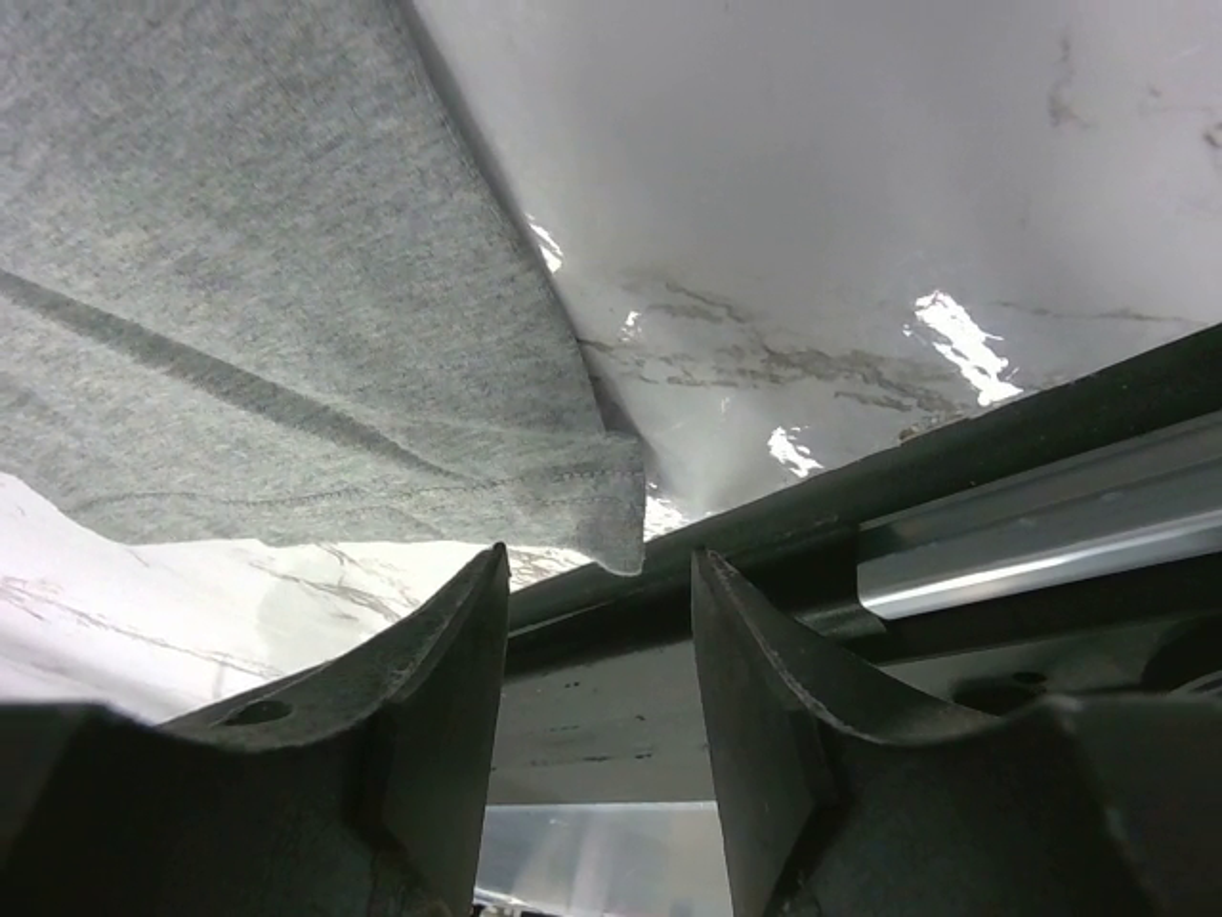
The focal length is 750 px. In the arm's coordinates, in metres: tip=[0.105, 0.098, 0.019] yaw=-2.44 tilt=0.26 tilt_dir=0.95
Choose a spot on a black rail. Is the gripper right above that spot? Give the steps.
Black rail: pixel (841, 501)
Where the gripper would land: (607, 530)
Gap right in the image ≈ 0.047 m
Gap up in the image ≈ -0.005 m, ignoring height (the point only appears above the landing spot because of the viewpoint)
Image right, in the arm's axes = (cos(yaw), sin(yaw)) = (cos(-2.44), sin(-2.44)) = (-0.764, -0.645)
Image up, in the arm's axes = (-sin(yaw), cos(yaw)) = (0.645, -0.764)
Move = gap right * image right + gap up * image up = 0.047 * (-0.764, -0.645) + (-0.005) * (0.645, -0.764) = (-0.039, -0.026) m
New position = tip + move = (0.105, 0.098) + (-0.039, -0.026) = (0.066, 0.072) m
Distance to move = sqrt((-0.039)^2 + (-0.026)^2) = 0.047 m
Lined up (within 0.02 m)? 0.047 >= 0.02, so no
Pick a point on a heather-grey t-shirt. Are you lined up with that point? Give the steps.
Heather-grey t-shirt: pixel (249, 287)
Where the gripper would land: (607, 530)
Gap right in the image ≈ -0.060 m
Gap up in the image ≈ 0.052 m
Image right, in the arm's axes = (cos(yaw), sin(yaw)) = (cos(-2.44), sin(-2.44)) = (-0.764, -0.645)
Image up, in the arm's axes = (-sin(yaw), cos(yaw)) = (0.645, -0.764)
Move = gap right * image right + gap up * image up = -0.060 * (-0.764, -0.645) + 0.052 * (0.645, -0.764) = (0.079, -0.001) m
New position = tip + move = (0.105, 0.098) + (0.079, -0.001) = (0.184, 0.097) m
Distance to move = sqrt(0.079^2 + (-0.001)^2) = 0.079 m
Lined up (within 0.02 m)? 0.079 >= 0.02, so no
